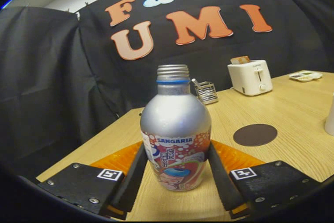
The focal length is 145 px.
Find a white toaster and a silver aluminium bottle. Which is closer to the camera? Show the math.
White toaster: pixel (250, 77), depth ~ 50.2 cm
Silver aluminium bottle: pixel (175, 122), depth ~ 9.7 cm
Comparison: 9.7 < 50.2
Answer: silver aluminium bottle
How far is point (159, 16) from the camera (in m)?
0.811
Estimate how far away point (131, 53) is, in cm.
91.2
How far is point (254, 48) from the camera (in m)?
0.770
